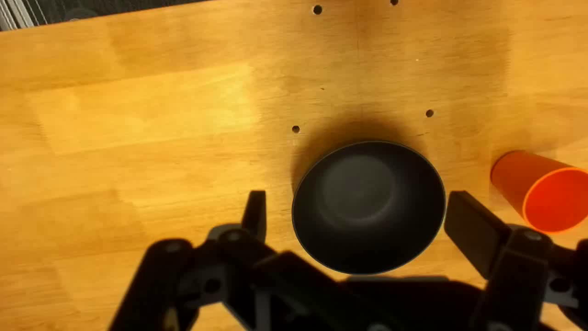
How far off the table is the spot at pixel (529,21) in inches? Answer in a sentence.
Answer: It's 0.0 inches up.
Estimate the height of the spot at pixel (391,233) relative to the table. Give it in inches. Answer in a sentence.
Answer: Its height is 1.0 inches.
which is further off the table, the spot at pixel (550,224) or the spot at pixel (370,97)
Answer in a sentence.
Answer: It's the spot at pixel (550,224).
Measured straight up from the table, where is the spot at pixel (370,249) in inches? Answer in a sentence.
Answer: It's 1.3 inches up.
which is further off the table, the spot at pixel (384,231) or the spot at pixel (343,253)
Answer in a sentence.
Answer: The spot at pixel (343,253) is higher.
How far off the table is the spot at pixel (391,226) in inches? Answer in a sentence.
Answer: Its height is 0.7 inches.
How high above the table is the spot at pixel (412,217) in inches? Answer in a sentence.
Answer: Its height is 1.2 inches.
